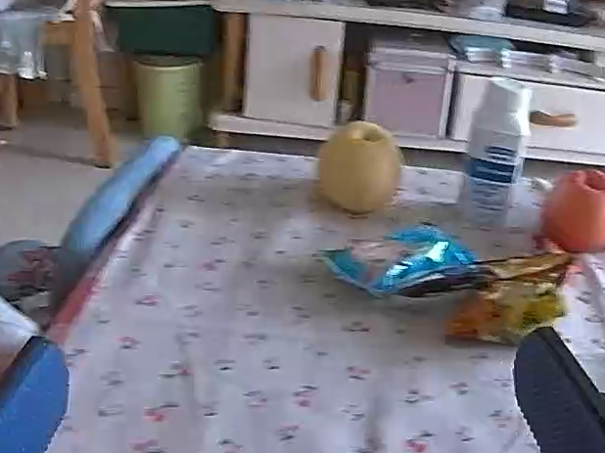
Operator: The white bottle is how far from the camera? (Unit: centimeters) Number only.
Robot: 49.9
Operator: Locate the TV cabinet and estimate the distance from the camera (centimeters).
Robot: <577, 134>, 151.7 centimetres
Operator: Give me the range from the camera to the red apple. (Unit: centimeters) Number only.
Robot: 47.4
